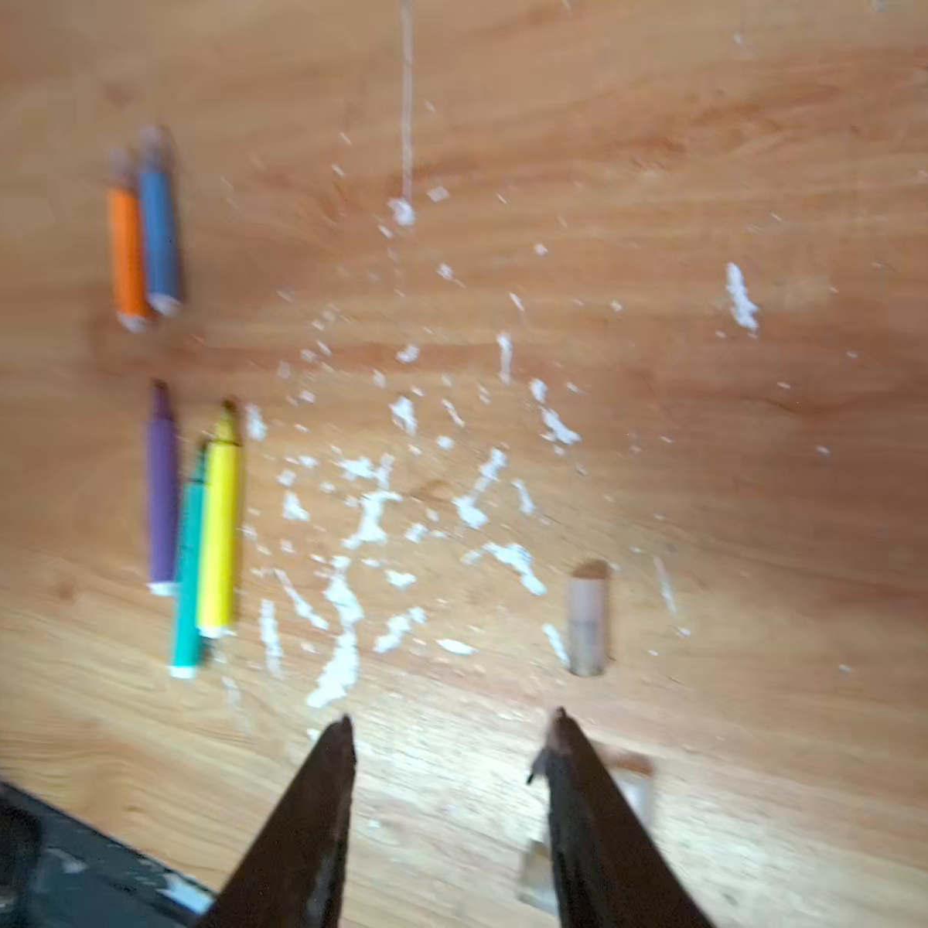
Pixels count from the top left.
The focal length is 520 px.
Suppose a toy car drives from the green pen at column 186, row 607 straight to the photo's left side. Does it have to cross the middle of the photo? no
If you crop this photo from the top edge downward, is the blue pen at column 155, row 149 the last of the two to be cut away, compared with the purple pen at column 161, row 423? no
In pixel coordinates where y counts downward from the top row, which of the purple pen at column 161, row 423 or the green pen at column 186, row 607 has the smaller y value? the purple pen
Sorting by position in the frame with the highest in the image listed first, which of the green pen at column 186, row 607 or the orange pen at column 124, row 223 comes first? the orange pen
